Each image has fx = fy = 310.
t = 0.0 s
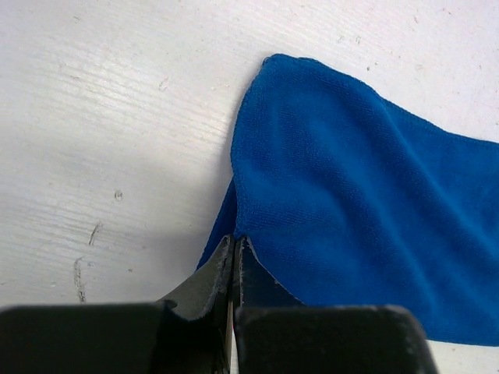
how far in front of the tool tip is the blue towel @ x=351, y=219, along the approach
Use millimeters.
29 mm

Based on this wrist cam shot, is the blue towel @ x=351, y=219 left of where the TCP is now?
No

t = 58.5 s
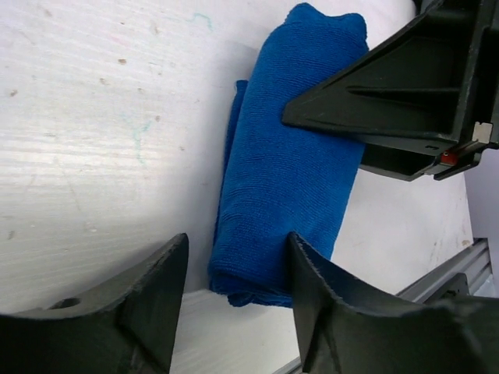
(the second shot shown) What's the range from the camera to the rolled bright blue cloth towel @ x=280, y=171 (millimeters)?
150 mm

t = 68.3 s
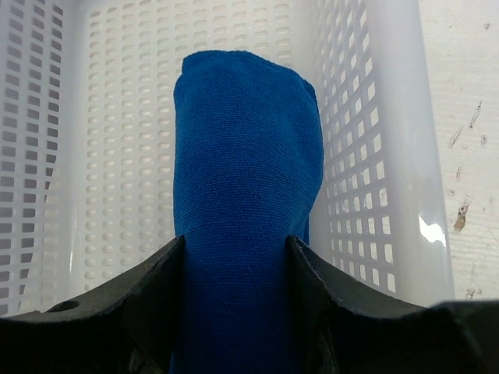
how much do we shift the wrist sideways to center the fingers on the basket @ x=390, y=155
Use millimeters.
Right 93 mm

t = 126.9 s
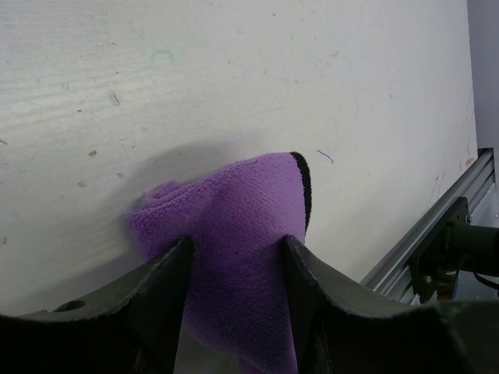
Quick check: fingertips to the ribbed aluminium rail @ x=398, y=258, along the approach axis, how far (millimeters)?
92 mm

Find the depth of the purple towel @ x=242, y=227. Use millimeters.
139 mm

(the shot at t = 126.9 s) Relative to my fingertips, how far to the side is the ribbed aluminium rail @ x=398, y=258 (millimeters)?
Right 177 mm

